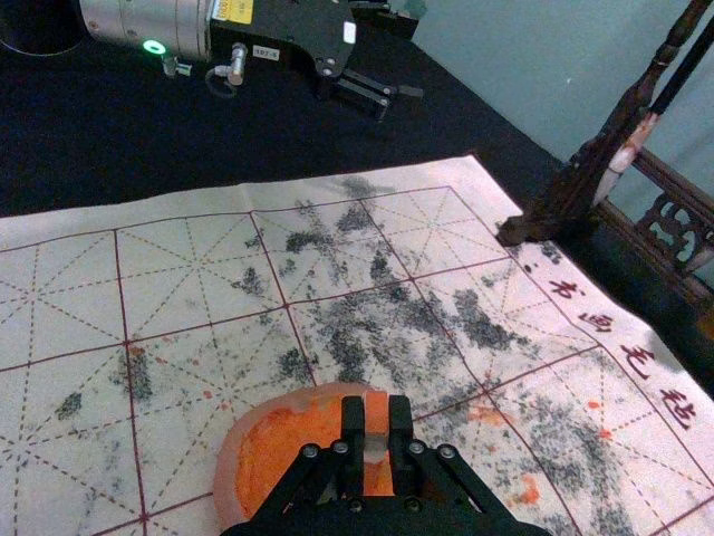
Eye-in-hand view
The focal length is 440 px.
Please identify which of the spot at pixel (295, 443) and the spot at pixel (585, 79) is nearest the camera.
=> the spot at pixel (295, 443)
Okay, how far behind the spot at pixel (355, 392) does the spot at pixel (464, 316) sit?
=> about 3.1 inches
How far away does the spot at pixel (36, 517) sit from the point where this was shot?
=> about 7.7 inches
